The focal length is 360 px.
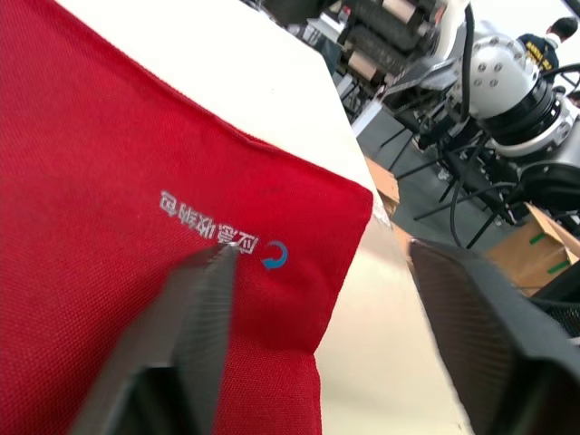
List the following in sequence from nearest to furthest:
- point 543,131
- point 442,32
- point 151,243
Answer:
point 151,243
point 442,32
point 543,131

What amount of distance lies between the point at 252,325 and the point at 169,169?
0.183 feet

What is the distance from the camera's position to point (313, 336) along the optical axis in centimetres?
12.5

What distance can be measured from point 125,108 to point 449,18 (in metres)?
0.183

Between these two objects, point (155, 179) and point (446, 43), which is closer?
point (155, 179)

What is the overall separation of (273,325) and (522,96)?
0.289 metres

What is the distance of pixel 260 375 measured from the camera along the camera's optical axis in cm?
10.6

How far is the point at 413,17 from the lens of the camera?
0.186 m

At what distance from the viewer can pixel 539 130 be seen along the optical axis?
29.8 cm

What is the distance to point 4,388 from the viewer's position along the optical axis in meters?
0.062

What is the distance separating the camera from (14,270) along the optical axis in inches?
2.91

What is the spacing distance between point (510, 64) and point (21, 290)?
0.325 metres

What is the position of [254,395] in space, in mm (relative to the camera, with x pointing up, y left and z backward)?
(-49, 11, -99)

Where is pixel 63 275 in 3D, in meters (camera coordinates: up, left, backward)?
(-0.012, 0.052, -0.079)

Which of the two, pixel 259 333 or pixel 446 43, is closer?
pixel 259 333

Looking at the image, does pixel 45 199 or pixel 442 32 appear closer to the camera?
pixel 45 199

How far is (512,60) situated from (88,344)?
0.321 m

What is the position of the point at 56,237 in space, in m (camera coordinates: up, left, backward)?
(-0.004, 0.056, -0.083)

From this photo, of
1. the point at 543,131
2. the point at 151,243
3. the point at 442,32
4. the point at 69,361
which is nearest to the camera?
the point at 69,361

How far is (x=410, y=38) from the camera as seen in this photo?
187 millimetres

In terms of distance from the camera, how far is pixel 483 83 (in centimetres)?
27.6

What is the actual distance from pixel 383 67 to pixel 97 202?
0.546 feet

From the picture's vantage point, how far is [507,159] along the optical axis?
0.329 meters
